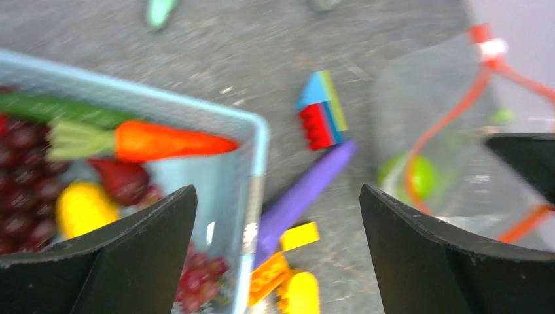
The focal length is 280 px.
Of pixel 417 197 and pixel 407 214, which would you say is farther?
pixel 417 197

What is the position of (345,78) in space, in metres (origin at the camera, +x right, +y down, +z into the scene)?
(0.107, -0.133, 0.474)

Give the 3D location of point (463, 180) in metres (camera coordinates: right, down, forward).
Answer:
(0.341, 0.043, 0.526)

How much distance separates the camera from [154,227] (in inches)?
3.89

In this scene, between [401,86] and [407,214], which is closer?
[407,214]

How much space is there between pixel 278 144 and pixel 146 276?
1.040 feet

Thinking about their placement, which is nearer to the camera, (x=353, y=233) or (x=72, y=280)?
(x=72, y=280)

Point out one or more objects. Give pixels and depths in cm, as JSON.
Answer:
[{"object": "carrot", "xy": [163, 140], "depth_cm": 29.5}, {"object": "light-blue basket", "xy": [258, 130], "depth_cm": 30.4}]

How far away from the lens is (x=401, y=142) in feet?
1.605

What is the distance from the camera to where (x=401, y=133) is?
1.618 ft

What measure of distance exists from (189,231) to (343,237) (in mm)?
312

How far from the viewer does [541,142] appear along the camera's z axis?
235mm

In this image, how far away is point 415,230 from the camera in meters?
0.088

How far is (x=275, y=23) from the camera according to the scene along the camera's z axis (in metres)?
0.446

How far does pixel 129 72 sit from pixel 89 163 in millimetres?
135

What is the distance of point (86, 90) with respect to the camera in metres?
0.273

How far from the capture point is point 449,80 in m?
0.573

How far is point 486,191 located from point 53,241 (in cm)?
67.4
